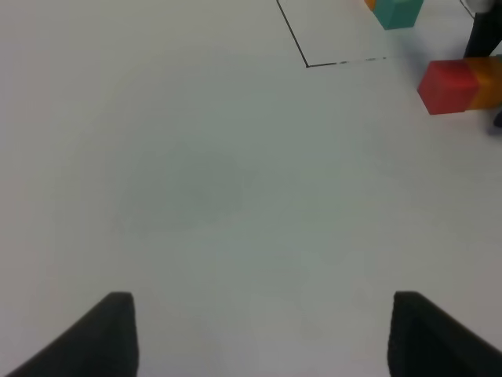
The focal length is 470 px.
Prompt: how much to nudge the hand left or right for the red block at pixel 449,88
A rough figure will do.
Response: 0.19 meters right

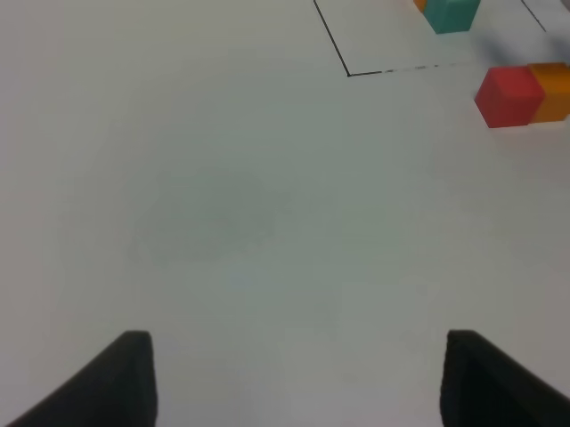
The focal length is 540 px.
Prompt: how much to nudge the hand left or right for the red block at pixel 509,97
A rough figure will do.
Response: 0.19 meters right

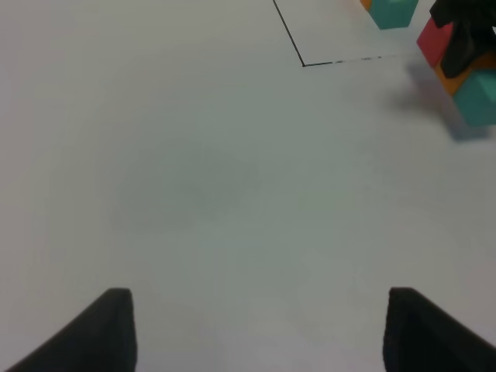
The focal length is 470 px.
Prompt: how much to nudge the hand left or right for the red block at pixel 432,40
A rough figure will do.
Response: 0.18 meters right

